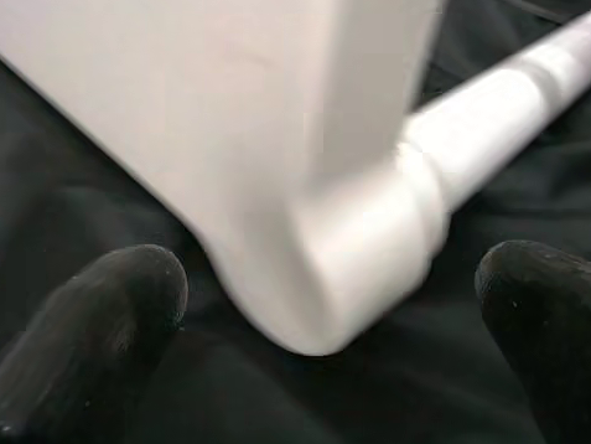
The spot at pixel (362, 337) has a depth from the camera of 0.150 meters.
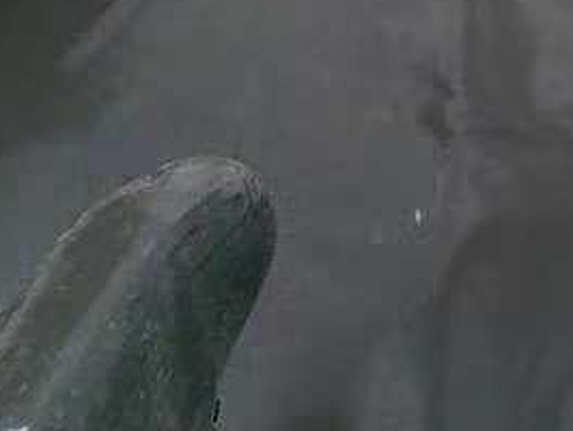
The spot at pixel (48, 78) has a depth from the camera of 0.222 meters.
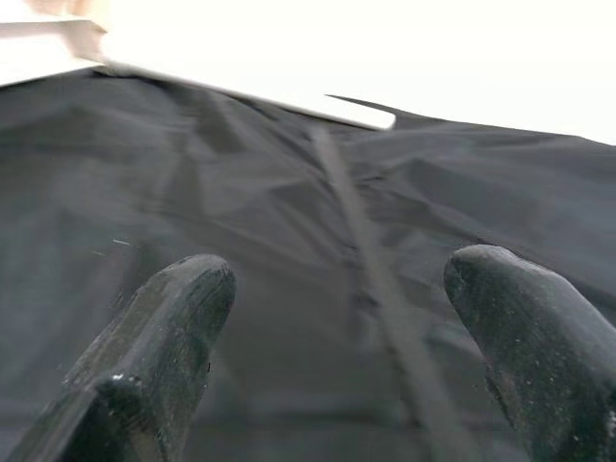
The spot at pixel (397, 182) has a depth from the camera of 0.333 meters.
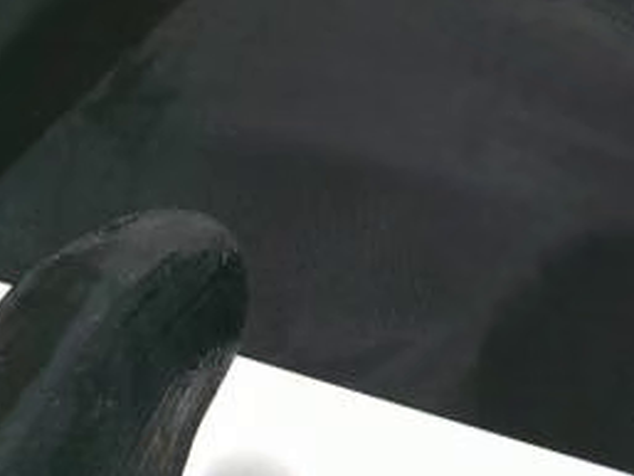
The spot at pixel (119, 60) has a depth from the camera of 0.268 meters.
